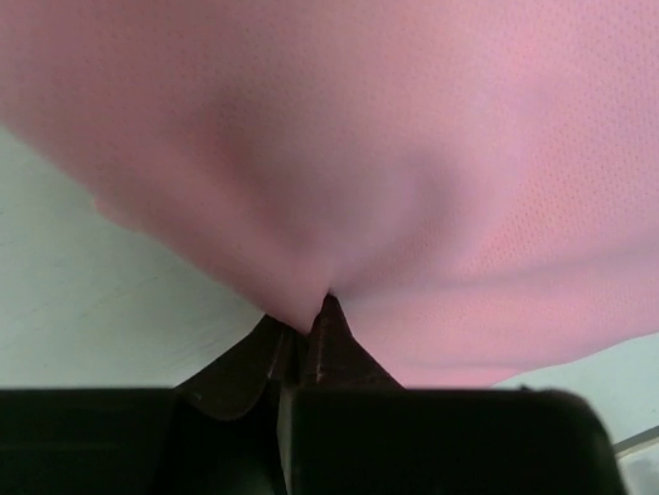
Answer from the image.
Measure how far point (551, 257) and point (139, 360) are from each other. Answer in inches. Around 5.1 in.
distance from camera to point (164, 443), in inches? It's about 1.4 in away.
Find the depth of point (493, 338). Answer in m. About 0.180 m.
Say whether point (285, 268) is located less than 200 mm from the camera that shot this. Yes.
